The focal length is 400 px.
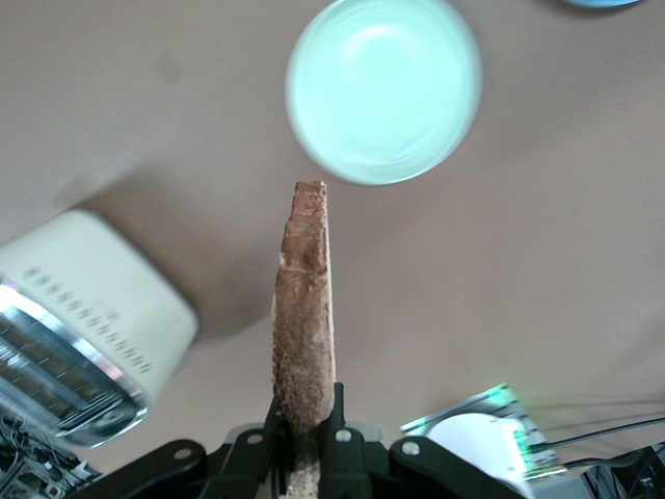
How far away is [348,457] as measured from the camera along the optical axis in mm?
104

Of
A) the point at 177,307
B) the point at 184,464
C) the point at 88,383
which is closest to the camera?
the point at 184,464

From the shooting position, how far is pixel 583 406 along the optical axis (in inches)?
25.82

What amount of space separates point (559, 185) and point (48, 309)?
594 mm

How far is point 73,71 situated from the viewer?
1.525 feet

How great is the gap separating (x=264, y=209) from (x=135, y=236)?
192 millimetres

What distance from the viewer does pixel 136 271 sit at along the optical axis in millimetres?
536

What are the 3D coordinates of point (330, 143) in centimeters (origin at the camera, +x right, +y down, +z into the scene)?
(-0.6, -12.9, 47.3)

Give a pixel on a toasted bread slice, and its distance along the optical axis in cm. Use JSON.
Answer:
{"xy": [306, 323], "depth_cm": 12.5}

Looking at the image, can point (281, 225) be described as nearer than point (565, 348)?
Yes

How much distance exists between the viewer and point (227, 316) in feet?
2.020

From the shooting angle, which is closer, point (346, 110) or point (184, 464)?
point (184, 464)

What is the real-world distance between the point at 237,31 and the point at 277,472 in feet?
1.471

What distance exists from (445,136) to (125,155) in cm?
39.5

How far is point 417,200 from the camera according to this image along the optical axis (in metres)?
0.511

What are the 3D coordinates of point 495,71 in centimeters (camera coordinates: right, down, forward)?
(17.4, -20.0, 43.7)

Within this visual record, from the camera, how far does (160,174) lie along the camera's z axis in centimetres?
51.6

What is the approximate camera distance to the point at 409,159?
47.6cm
